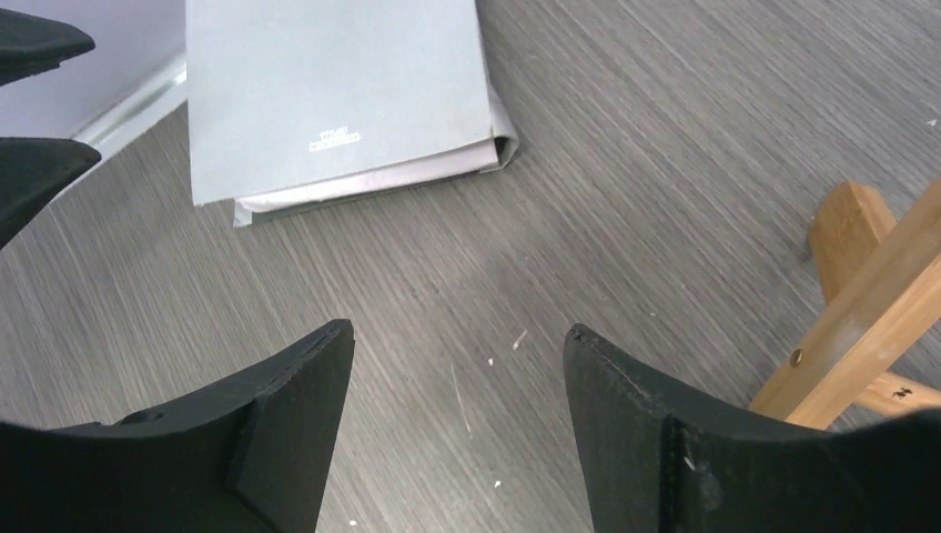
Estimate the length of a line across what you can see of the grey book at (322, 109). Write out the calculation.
Physical size ≈ 16.1 cm
Edges: (188, 113), (501, 106)
Size in the image = √((501 - 188)² + (113 - 106)²) = 313 px
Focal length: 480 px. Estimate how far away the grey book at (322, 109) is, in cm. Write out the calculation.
Depth = focal length × physical size / size in the image = 480 × 16.1 / 313 = 24.7 cm
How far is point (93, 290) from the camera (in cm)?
28.5
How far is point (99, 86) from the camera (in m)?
0.336
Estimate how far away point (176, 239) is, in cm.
28.1
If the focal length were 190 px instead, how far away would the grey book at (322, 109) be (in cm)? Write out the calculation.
Depth = focal length × physical size / size in the image = 190 × 16.1 / 313 = 9.8 cm
